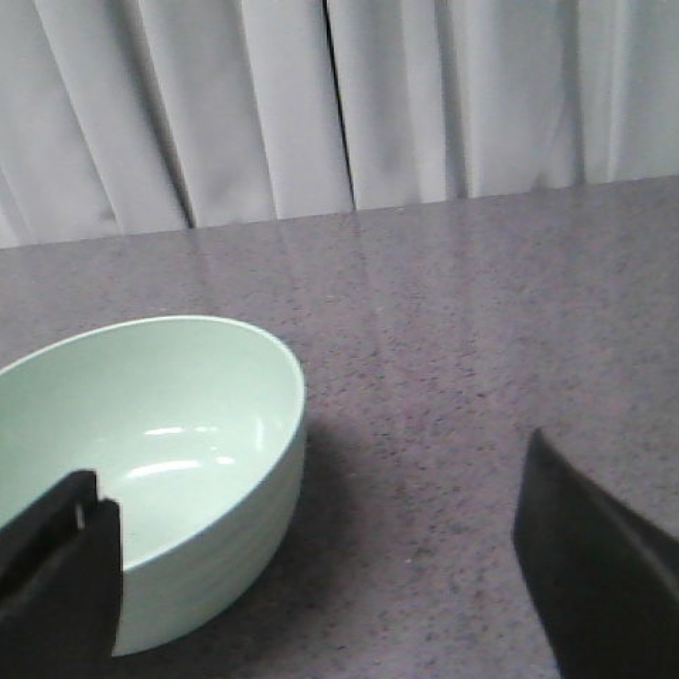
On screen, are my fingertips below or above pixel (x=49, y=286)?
below
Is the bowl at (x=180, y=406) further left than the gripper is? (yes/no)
yes
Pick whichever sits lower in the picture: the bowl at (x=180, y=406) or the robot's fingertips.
the robot's fingertips
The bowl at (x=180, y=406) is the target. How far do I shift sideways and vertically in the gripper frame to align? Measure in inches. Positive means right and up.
[-3.1, -4.9]
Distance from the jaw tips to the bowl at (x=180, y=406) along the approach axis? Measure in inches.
11.1
